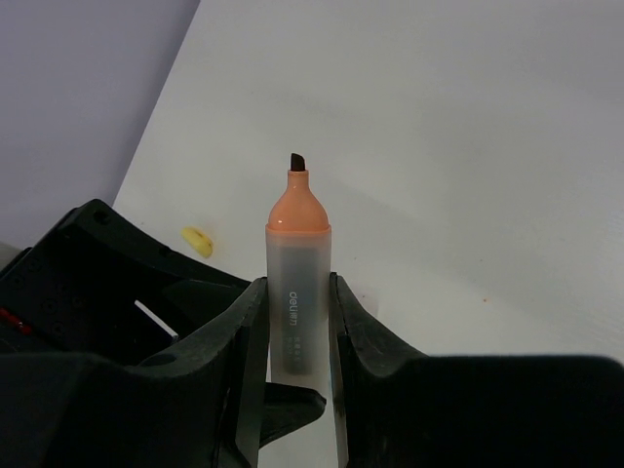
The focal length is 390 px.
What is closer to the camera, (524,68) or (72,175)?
(524,68)

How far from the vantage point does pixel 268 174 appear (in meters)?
0.400

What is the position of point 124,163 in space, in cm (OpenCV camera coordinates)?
(-29.9, -11.6, 60.4)

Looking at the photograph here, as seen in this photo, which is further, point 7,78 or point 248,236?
point 7,78

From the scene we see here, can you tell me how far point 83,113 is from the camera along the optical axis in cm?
53.8

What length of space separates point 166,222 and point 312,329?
0.396 m

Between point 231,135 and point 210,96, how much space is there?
0.084 metres

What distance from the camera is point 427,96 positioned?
1.024 feet

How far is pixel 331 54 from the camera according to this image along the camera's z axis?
38.4cm

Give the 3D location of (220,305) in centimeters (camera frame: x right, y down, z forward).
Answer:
(-4.5, 3.3, 18.5)

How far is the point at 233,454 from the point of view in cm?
7.7

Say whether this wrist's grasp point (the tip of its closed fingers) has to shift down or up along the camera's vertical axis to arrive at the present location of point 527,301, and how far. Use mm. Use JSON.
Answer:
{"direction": "down", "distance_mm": 22}

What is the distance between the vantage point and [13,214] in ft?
1.728

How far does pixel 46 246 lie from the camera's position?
0.162m

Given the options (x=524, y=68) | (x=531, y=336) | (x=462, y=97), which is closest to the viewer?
(x=531, y=336)

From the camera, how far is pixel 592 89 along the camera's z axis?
24.5cm

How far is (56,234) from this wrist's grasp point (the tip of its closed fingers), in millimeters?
111

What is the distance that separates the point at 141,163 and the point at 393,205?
410mm

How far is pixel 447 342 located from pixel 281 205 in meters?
0.185

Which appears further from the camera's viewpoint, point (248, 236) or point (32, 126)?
point (32, 126)

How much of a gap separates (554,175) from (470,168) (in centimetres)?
5.4

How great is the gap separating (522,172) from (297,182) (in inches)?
7.66

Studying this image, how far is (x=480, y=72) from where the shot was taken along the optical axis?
0.952ft

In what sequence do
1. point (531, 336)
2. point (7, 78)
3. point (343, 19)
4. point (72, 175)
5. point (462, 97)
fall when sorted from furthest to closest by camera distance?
point (72, 175), point (7, 78), point (343, 19), point (462, 97), point (531, 336)

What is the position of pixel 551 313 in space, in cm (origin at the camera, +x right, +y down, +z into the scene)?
(14.5, 4.7, 23.3)

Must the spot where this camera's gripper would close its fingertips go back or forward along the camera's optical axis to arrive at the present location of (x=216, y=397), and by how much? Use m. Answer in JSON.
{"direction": "back", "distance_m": 0.086}

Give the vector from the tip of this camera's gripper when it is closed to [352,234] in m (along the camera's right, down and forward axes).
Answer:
(0.038, -0.021, 0.178)
